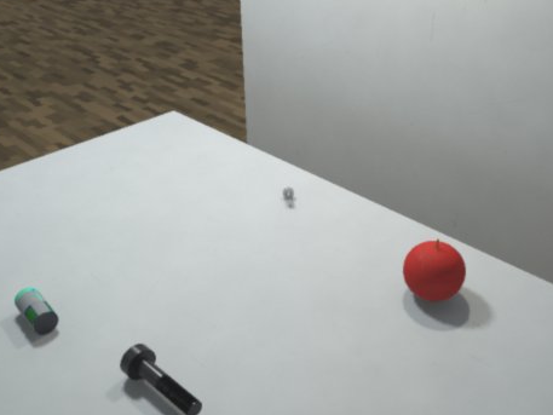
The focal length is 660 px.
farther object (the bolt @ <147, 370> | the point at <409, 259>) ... point at <409, 259>
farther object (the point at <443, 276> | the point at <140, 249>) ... point at <140, 249>
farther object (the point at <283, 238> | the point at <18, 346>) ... point at <283, 238>
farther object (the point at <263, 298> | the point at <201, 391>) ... point at <263, 298>
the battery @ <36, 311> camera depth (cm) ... 64
